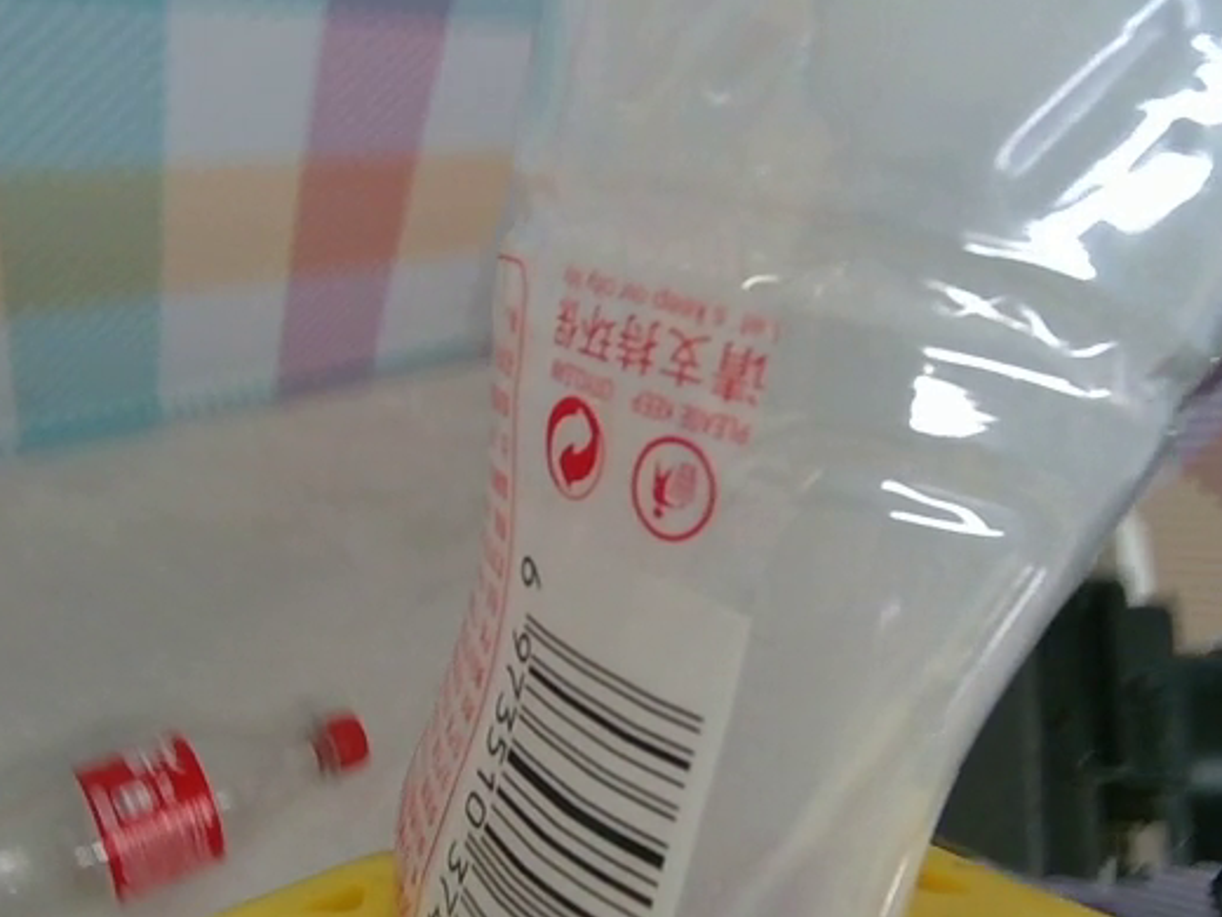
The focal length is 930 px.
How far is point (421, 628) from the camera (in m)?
0.573
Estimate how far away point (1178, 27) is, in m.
0.061
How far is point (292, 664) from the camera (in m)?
0.525
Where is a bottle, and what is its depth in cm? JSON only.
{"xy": [118, 826], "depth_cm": 37.8}
